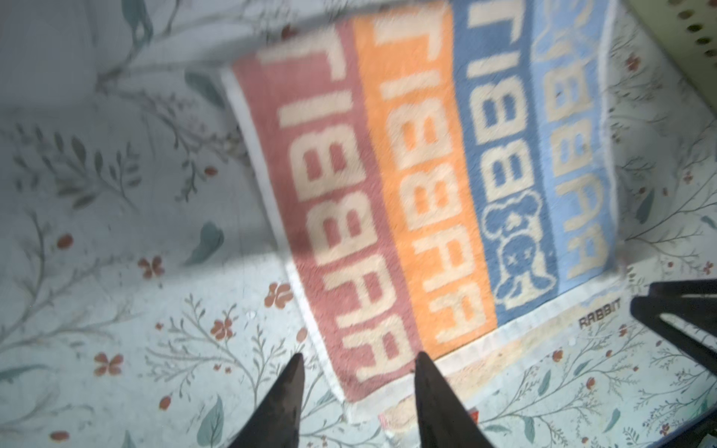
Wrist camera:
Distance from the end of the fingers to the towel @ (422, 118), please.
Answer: 137 mm.
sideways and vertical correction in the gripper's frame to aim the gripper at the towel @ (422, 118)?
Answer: Right 42 mm, up 72 mm.
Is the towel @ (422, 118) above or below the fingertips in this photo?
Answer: Above.
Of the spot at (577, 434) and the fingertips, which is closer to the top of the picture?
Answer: The fingertips.
